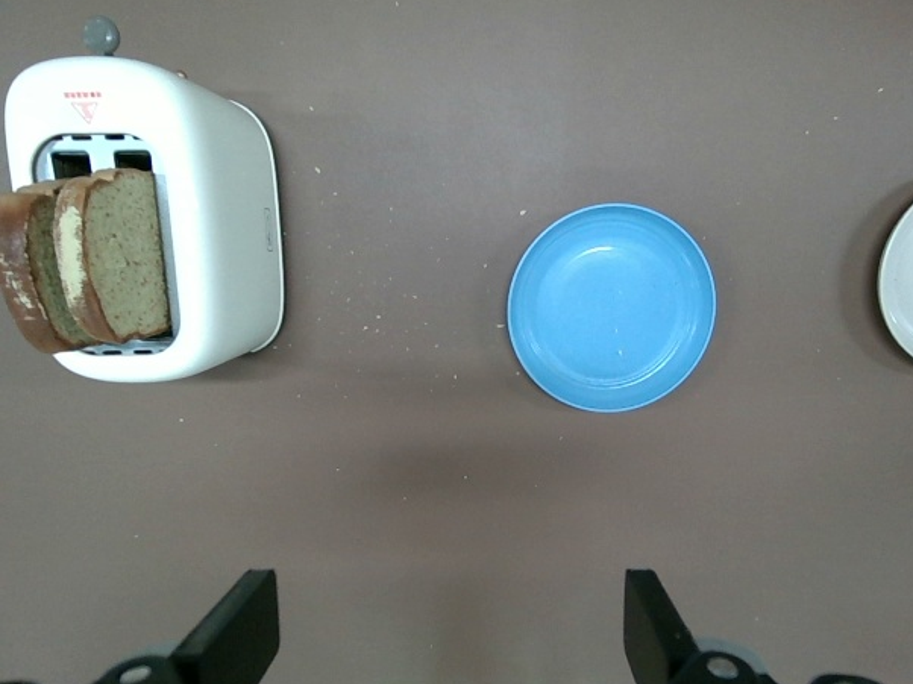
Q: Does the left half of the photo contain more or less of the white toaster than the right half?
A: More
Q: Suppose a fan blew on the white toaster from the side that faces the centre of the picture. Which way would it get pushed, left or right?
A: Left
